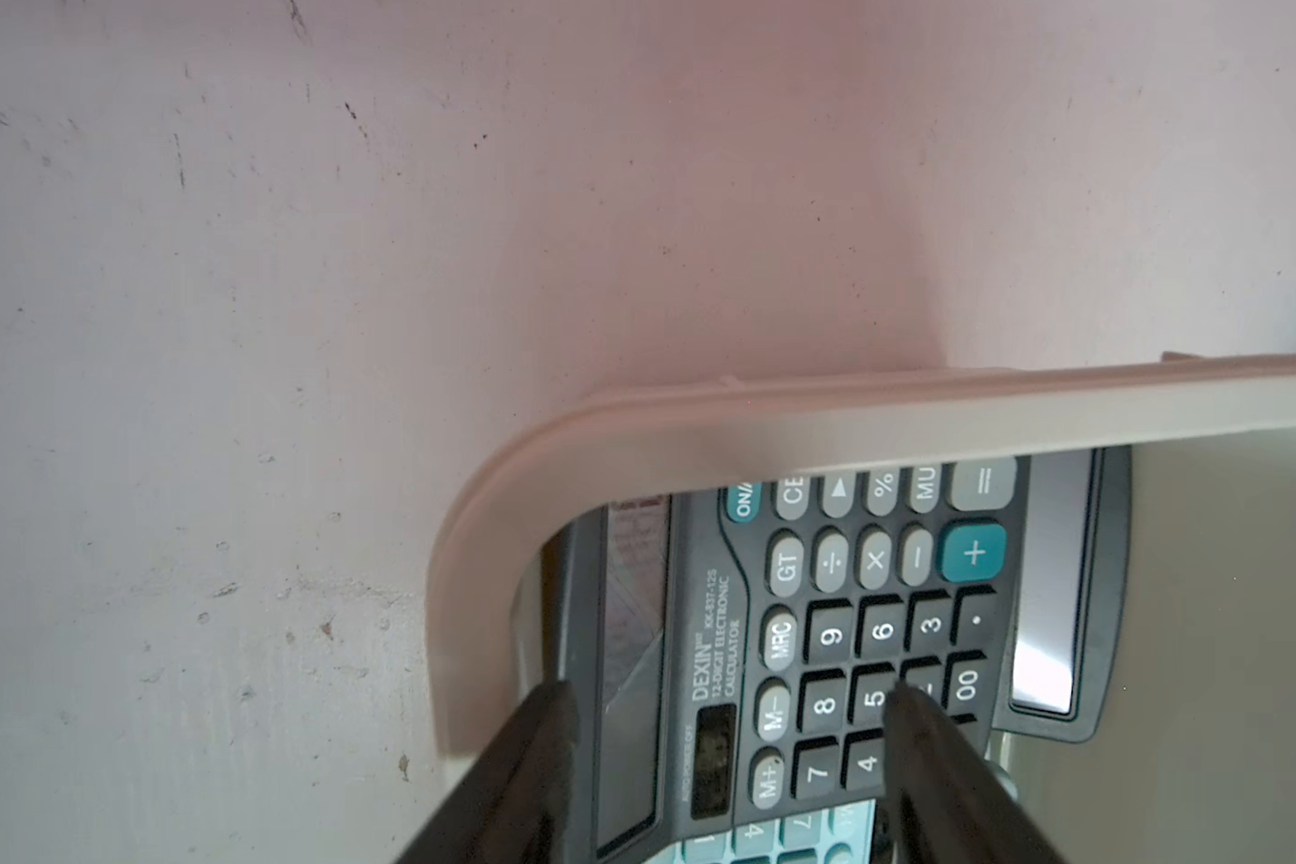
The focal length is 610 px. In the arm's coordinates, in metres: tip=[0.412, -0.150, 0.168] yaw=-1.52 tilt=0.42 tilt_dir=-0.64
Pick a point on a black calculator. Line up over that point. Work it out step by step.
Black calculator: pixel (755, 604)
Going straight down, the gripper lands at: (655, 542)
Offset right in the image ≈ 0.029 m
Offset up in the image ≈ -0.022 m
Image right, in the arm's axes = (cos(yaw), sin(yaw)) = (cos(-1.52), sin(-1.52)) = (0.051, -0.999)
Image up, in the arm's axes = (-sin(yaw), cos(yaw)) = (0.999, 0.051)
Move = offset right · image right + offset up · image up = 0.029 · (0.051, -0.999) + (-0.022) · (0.999, 0.051) = (-0.020, -0.030) m
Target = tip + move = (0.412, -0.150) + (-0.020, -0.030) = (0.392, -0.180) m
Length of the move = √((-0.020)² + (-0.030)²) = 0.036 m
Lined up to begin with (within 0.02 m)? 0.036 ≥ 0.02, so no
